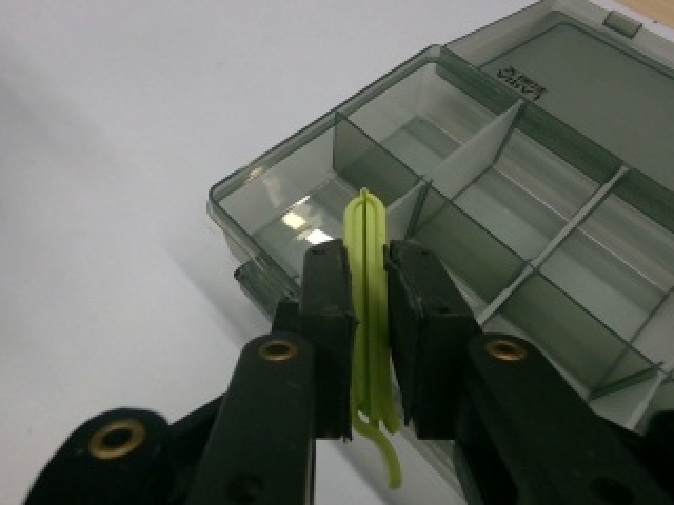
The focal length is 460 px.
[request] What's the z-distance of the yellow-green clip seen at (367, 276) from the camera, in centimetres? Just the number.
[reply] 9.3
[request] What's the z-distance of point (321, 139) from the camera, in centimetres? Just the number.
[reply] 19.1
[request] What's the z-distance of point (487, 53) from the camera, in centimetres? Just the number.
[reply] 24.7
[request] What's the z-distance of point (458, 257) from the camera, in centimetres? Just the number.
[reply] 18.5
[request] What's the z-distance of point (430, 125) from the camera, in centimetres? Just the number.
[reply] 24.0
